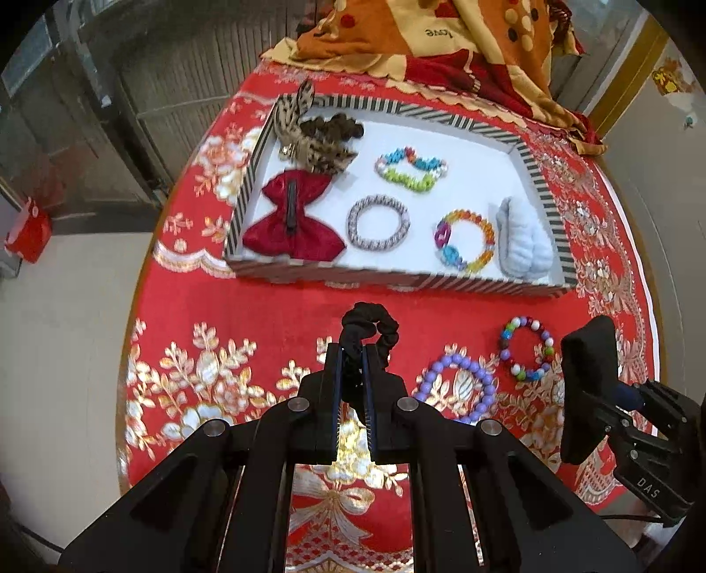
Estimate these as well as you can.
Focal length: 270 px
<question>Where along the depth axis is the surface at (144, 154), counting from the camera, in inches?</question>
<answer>Roughly 31.9 in.</answer>
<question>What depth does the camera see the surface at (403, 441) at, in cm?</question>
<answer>Roughly 6.6 cm.</answer>
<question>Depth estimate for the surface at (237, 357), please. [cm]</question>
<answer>Roughly 19.3 cm.</answer>
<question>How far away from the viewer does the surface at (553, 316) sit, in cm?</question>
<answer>Roughly 23.2 cm.</answer>
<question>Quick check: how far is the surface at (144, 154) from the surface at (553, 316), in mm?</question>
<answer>Roughly 1381 mm.</answer>
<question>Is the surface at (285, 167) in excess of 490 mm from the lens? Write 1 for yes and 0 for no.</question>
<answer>0</answer>
